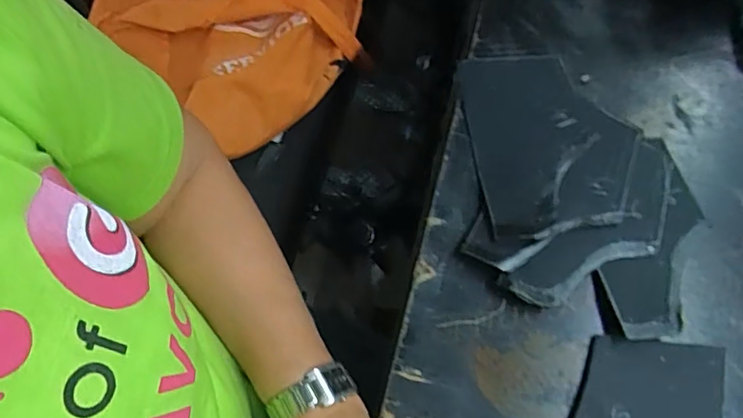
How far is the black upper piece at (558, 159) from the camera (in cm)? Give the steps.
Edges: (539, 57), (539, 237)
Actual size ≈ 12.4 cm
Size in pixels = 237 − 57 = 180 px
Focal length ≈ 550 px
Distance = focal length × actual size ÷ size in pixels = 550 × 12.4 ÷ 180 = 37.9 cm
